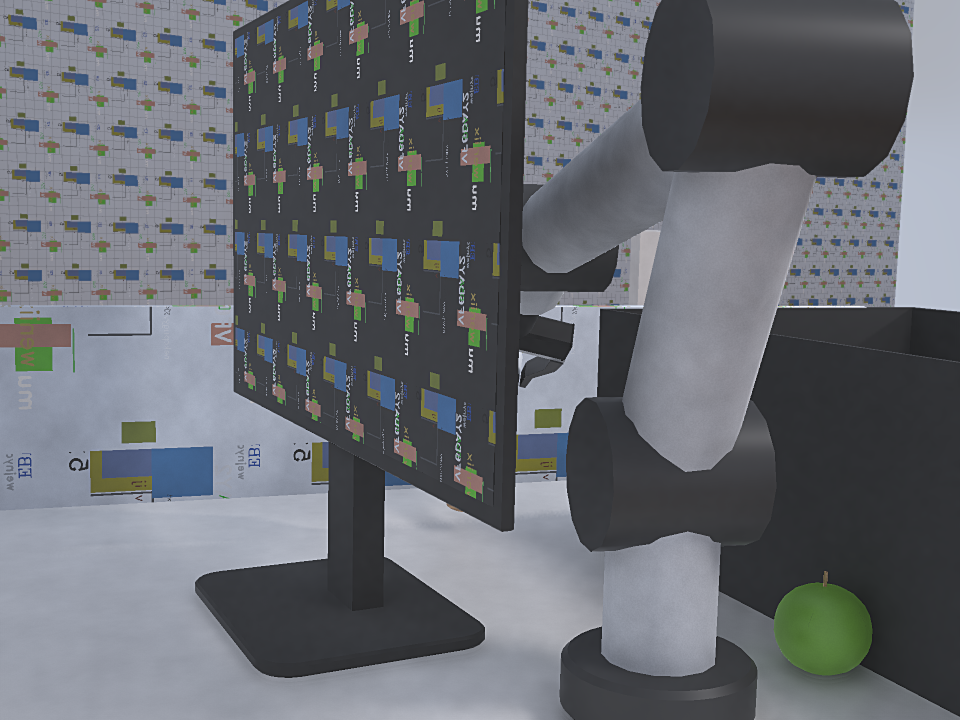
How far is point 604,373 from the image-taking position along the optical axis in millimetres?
1116

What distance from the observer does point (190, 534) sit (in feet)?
3.532

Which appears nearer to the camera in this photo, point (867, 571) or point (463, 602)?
point (867, 571)

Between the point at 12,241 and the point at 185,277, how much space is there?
0.552 m

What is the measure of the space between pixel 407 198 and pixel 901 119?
29.8 centimetres

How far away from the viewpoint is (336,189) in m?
0.814

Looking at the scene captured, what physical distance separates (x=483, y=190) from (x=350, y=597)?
0.370 meters

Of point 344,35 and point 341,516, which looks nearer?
point 344,35

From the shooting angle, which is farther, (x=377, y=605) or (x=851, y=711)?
(x=377, y=605)

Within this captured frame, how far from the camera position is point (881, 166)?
585.1cm

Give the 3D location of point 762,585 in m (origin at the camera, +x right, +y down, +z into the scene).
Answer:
(0.222, 0.177, 0.887)

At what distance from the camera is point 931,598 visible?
723 mm

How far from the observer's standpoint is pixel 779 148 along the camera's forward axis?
20.88 inches

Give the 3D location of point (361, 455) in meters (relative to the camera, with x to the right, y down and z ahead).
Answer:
(-0.083, 0.067, 0.788)

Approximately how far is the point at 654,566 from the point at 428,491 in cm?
14.2

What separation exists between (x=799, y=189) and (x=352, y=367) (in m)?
0.356

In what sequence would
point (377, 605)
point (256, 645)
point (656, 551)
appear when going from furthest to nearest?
point (377, 605) > point (256, 645) > point (656, 551)

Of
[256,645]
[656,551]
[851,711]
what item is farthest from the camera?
[256,645]

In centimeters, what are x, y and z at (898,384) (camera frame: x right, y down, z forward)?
(27.7, 1.6, 74.6)

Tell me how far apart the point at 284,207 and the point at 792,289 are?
4.920 meters

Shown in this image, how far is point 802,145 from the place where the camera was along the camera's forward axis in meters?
0.531

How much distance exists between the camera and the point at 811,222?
5.570 meters

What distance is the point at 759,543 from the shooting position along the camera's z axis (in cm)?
88.9
